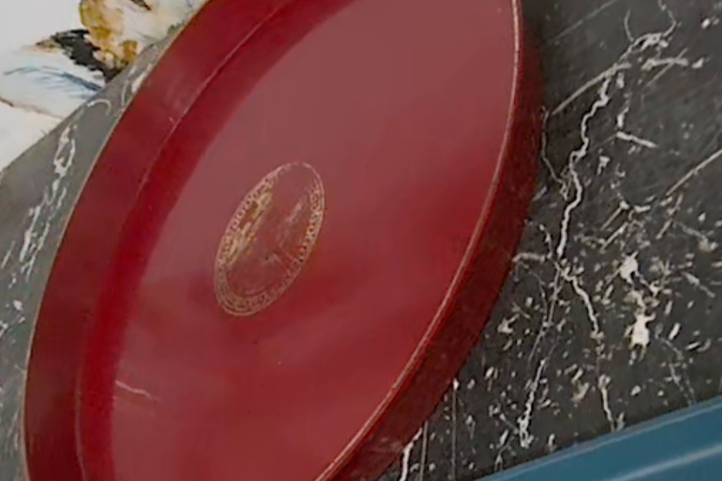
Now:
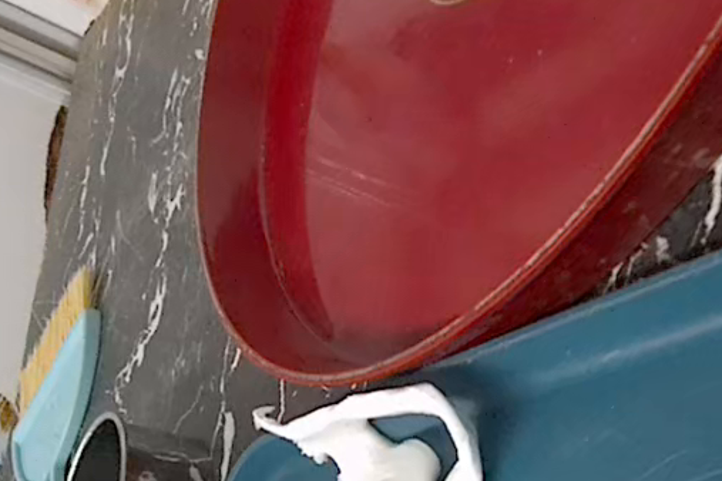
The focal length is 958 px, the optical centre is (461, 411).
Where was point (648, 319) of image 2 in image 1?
out of view
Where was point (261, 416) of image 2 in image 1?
out of view
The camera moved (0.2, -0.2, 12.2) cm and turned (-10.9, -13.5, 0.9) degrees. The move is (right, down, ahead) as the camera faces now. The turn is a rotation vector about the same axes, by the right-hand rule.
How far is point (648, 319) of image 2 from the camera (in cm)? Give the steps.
Same point in image 1: out of view, so can't triangulate
Estimated depth ≈ 19.9 cm
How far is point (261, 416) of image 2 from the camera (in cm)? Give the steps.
Same point in image 1: out of view, so can't triangulate
Estimated depth ≈ 34.5 cm
